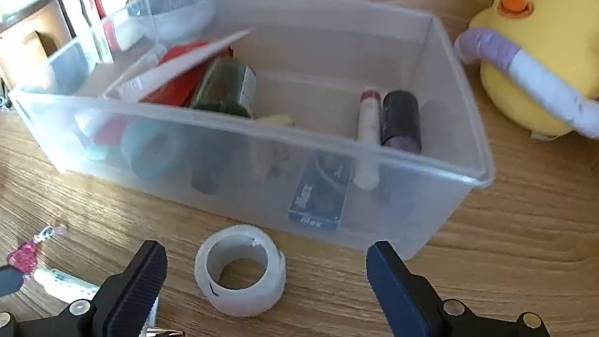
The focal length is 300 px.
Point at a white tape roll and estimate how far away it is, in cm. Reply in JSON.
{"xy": [239, 241], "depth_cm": 13.6}
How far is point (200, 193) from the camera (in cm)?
15.3
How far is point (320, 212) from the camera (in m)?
0.130
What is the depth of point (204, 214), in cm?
16.9
